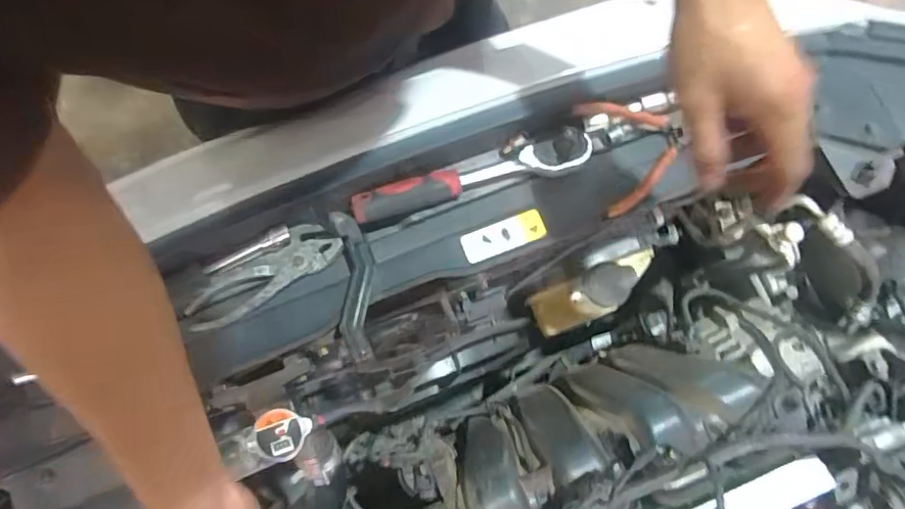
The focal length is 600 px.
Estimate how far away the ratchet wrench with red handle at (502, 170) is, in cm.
57.1
